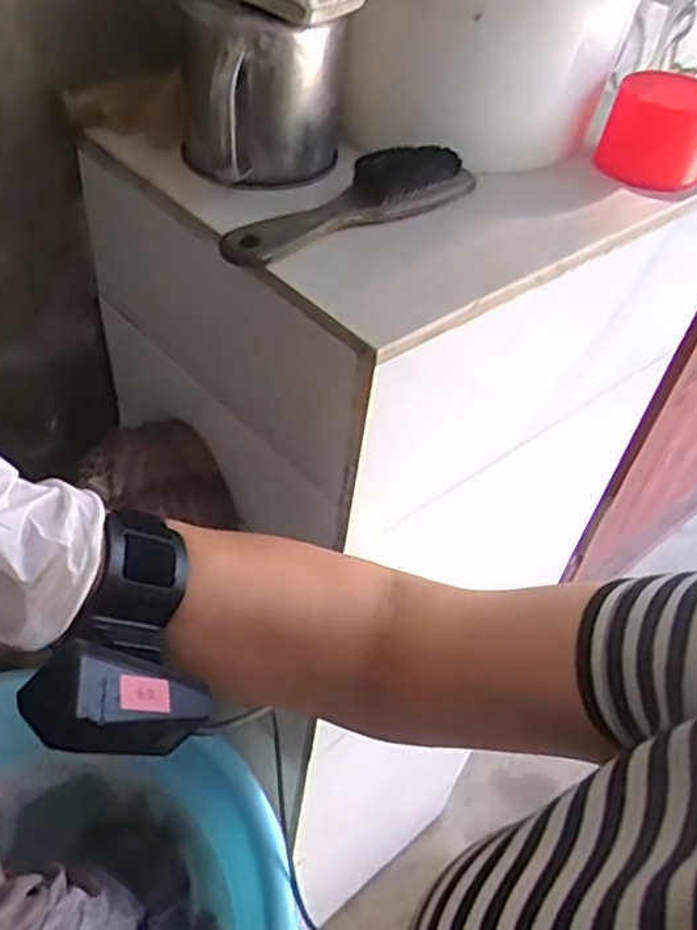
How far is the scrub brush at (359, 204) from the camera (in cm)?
40.0
